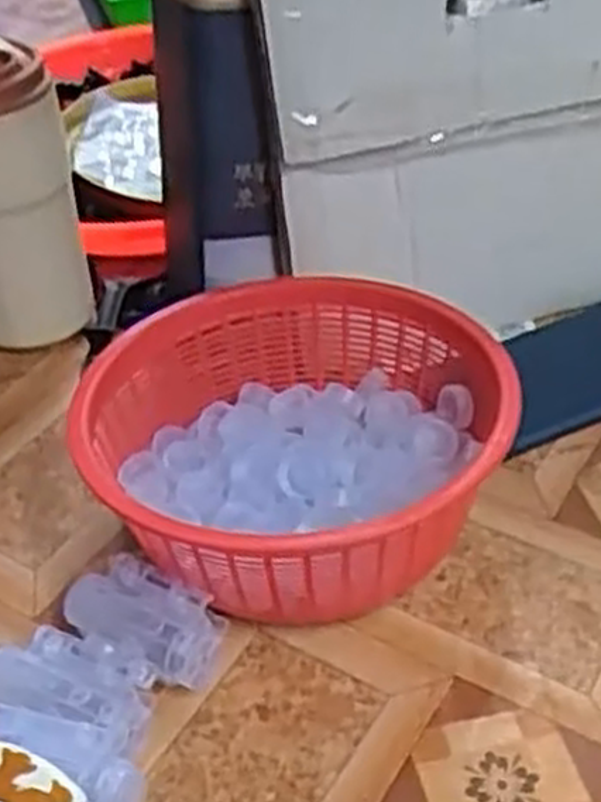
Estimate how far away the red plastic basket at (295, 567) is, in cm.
49.1
